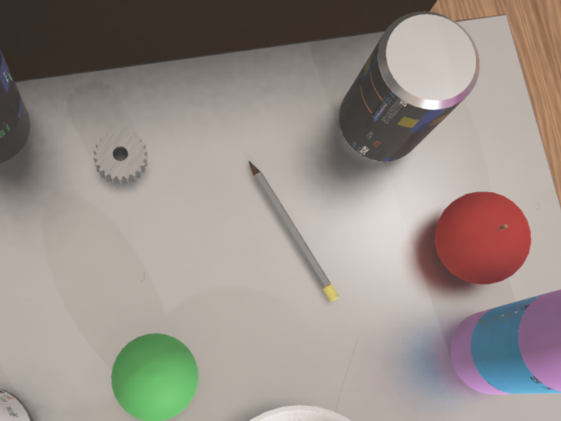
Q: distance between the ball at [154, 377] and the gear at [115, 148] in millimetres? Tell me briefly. They're about 168 millimeters apart.
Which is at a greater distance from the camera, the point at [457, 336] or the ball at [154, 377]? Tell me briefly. The point at [457, 336] is further away.
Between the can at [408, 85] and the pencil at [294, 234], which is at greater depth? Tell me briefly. Looks like the pencil.
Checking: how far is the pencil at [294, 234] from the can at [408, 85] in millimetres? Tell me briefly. About 145 millimeters.
